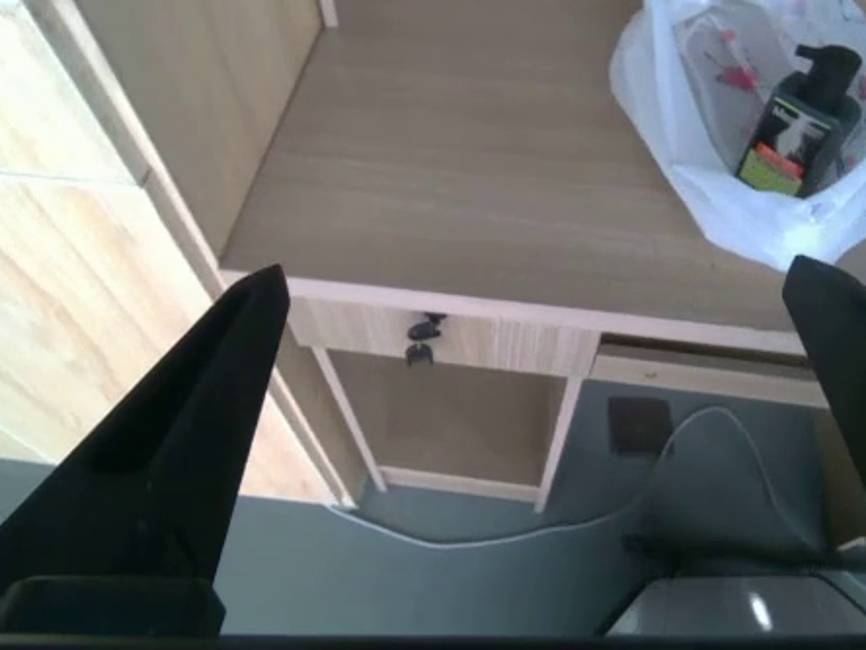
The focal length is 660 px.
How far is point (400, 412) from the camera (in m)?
1.038
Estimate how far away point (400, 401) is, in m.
1.048
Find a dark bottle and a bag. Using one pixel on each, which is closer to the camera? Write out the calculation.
Dark bottle: at (810, 116), depth ≈ 46.5 cm
Bag: at (740, 2), depth ≈ 60.8 cm
Comparison: 46.5 < 60.8
Closer: dark bottle
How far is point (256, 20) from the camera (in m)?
0.519
